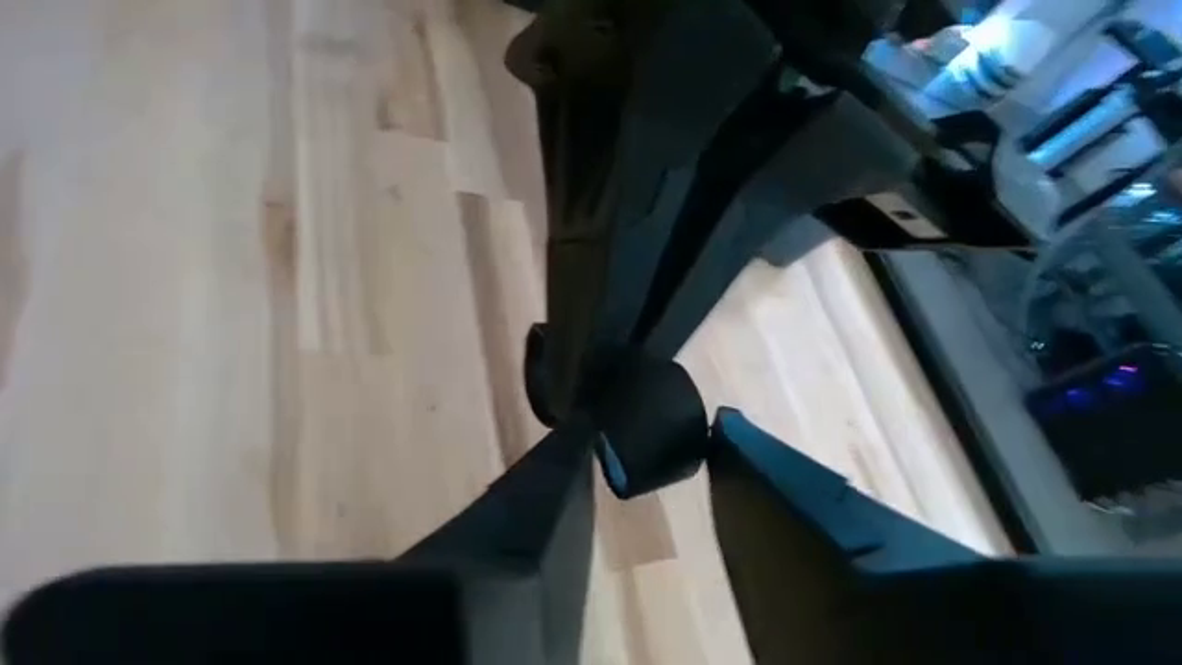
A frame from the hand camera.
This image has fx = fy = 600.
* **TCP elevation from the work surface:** 17.8 centimetres
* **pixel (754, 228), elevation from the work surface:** 20.1 centimetres
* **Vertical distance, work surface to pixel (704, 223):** 19.8 centimetres
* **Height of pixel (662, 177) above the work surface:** 20.3 centimetres
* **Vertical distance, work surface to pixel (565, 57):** 20.0 centimetres
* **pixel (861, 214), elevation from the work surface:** 18.7 centimetres
